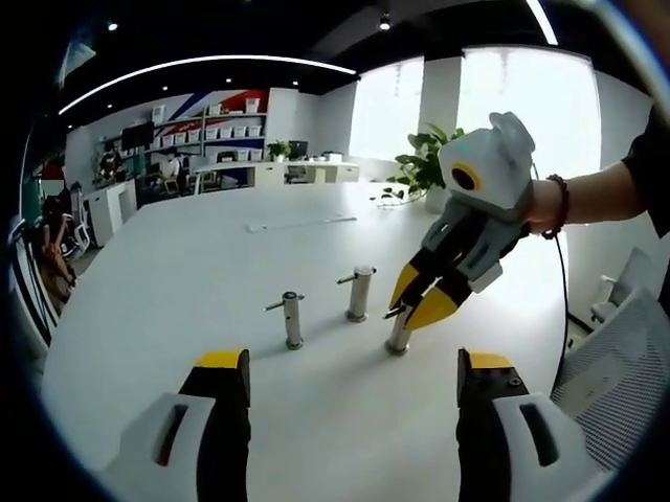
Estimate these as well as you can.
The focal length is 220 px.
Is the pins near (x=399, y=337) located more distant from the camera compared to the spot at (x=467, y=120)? Nope.
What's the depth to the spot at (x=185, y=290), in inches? I'd estimate 9.9 in.
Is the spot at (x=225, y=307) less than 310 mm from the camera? Yep.
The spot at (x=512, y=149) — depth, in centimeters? Somewhere near 11.1 cm.
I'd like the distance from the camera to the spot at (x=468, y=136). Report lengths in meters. That's 0.134 m.
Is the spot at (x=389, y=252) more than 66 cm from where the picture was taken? Nope.
